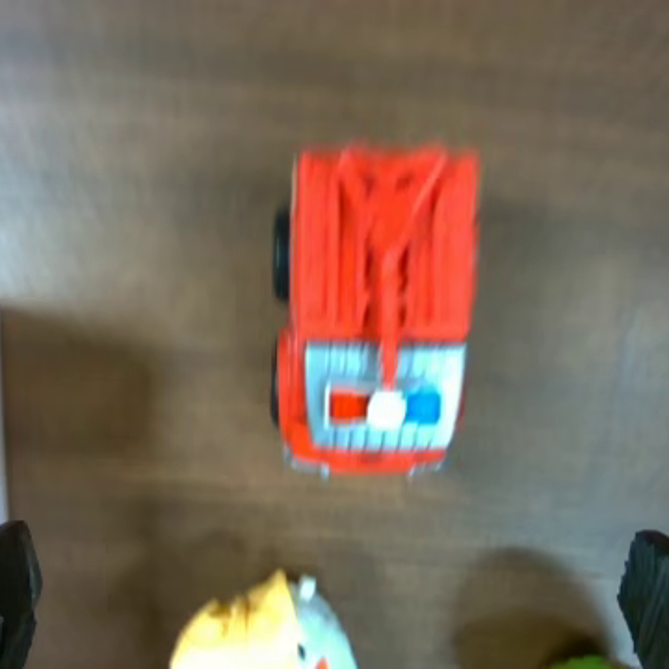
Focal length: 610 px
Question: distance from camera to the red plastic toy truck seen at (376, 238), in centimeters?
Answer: about 14.7 centimeters

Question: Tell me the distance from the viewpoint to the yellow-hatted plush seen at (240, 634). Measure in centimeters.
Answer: about 18.8 centimeters

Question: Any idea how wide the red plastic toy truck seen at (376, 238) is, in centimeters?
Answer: about 4.6 centimeters

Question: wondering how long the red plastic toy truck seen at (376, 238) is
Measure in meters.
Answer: about 0.087 meters

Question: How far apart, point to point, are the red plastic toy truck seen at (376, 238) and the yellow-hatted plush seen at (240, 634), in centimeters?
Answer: about 13.1 centimeters

